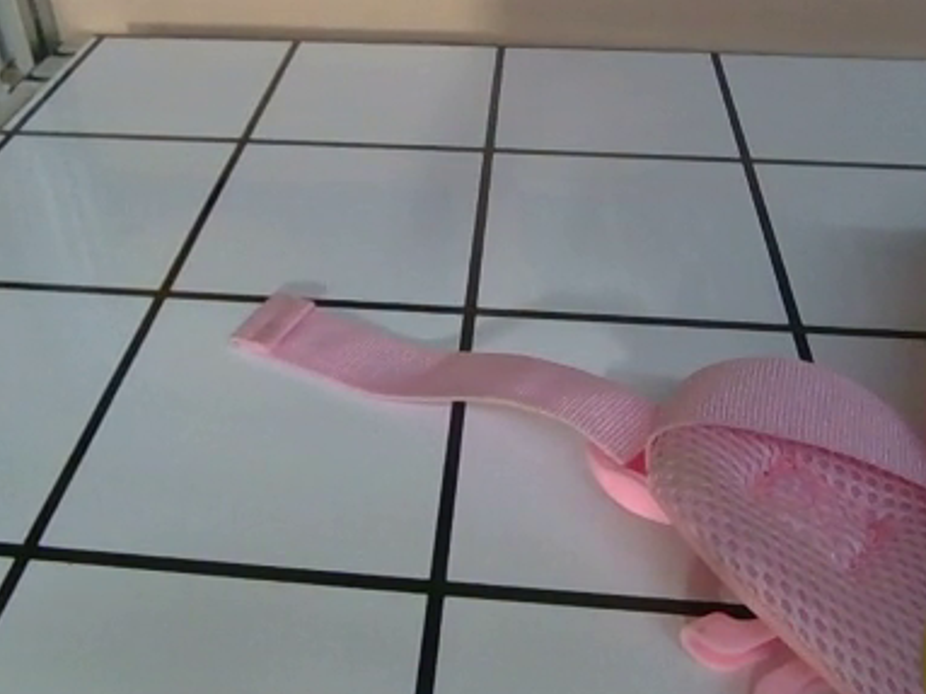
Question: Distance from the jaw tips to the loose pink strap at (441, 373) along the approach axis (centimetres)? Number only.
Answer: 16.4

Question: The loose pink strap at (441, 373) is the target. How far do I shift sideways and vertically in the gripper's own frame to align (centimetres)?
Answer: left 0.1, down 7.8

